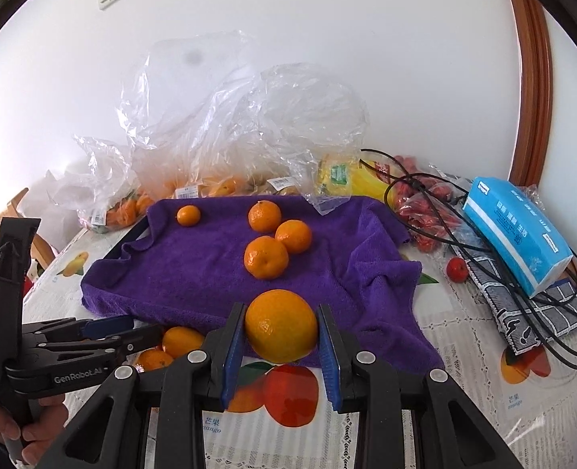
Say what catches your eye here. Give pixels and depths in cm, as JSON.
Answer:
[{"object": "orange", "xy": [280, 326], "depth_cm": 9.7}]

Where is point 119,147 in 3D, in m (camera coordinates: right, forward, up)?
(-0.242, 0.279, 0.131)

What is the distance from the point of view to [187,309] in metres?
0.226

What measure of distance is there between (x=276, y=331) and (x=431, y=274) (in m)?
0.208

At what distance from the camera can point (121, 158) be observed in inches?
10.94

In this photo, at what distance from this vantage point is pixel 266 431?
0.429 ft

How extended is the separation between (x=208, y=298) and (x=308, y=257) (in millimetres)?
117

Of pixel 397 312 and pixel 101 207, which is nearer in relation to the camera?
pixel 397 312

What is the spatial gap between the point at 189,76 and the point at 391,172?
0.323 m

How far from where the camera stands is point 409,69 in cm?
30.8

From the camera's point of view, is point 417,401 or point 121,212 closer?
point 417,401

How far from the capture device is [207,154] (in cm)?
32.1

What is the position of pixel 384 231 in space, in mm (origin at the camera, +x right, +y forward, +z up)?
(95, 233, 4)

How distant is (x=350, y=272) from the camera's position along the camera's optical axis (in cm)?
23.6

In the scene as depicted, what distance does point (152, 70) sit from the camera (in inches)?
9.03

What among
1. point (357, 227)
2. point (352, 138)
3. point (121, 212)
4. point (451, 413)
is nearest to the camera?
point (451, 413)

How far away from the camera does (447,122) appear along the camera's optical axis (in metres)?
0.348

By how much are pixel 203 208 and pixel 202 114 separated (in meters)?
0.146
